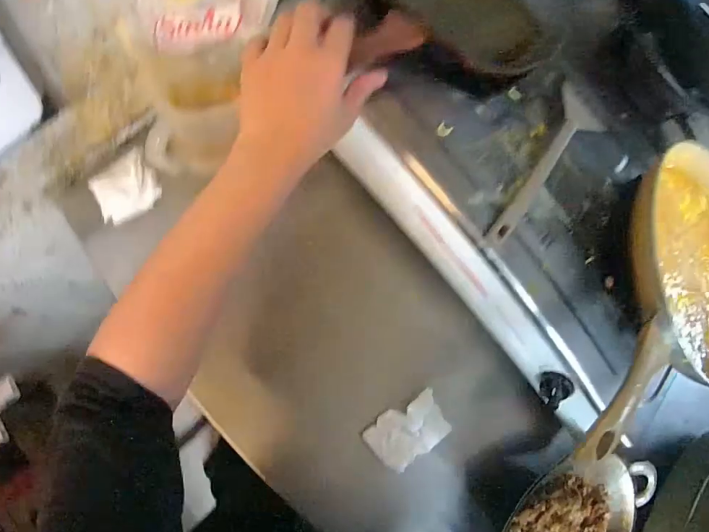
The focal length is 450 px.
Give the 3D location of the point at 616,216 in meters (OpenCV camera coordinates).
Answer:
(0.341, -0.065, 0.503)

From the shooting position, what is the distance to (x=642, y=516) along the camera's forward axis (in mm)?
556

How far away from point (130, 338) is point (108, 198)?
266 millimetres

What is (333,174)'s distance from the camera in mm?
574

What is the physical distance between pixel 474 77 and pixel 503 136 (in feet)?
0.267

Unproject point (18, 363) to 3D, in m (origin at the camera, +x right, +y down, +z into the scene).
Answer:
(-0.705, 0.204, 0.720)

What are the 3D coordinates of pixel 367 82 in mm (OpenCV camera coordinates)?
(10, -142, 326)

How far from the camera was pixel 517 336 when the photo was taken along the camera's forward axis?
0.487 m

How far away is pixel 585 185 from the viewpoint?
0.506 metres

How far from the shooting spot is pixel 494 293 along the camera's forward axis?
1.552 feet

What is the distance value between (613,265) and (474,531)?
0.390 meters

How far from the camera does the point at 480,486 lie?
1.739 ft

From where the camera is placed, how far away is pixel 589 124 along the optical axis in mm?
508

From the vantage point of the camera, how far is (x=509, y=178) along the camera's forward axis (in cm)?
46.6

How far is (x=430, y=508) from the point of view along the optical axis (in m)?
0.523

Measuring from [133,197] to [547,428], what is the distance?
24.38 inches
